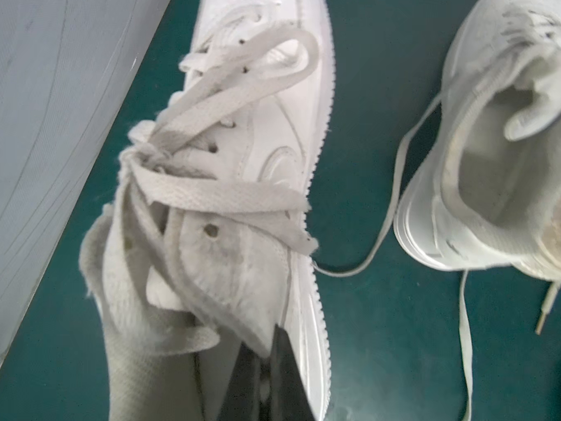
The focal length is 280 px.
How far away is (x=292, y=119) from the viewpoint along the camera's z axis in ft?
0.428

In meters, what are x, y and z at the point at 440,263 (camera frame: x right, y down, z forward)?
(0.130, 0.040, 0.238)

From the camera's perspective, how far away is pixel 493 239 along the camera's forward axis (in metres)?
0.168

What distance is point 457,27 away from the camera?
298mm

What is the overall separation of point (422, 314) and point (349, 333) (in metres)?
0.070

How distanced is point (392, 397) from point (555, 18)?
0.321 meters

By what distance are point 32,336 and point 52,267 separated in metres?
0.074

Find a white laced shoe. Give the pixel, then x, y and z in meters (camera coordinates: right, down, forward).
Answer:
[256,123], at (-0.012, -0.038, 0.125)

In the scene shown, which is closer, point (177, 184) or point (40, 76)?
point (177, 184)

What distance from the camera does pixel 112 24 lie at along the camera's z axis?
11.99 inches

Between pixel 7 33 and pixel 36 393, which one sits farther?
pixel 36 393

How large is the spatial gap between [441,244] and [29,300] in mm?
431

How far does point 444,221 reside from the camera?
193 millimetres

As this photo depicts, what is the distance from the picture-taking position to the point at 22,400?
301 millimetres

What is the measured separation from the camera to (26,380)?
30.2 cm

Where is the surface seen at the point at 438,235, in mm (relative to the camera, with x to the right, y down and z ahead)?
(110, 16, 202)

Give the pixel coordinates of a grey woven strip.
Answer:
(178,341)

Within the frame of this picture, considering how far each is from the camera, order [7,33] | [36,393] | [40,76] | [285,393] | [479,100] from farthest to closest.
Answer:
[36,393]
[40,76]
[7,33]
[479,100]
[285,393]

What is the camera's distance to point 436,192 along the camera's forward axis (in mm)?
196
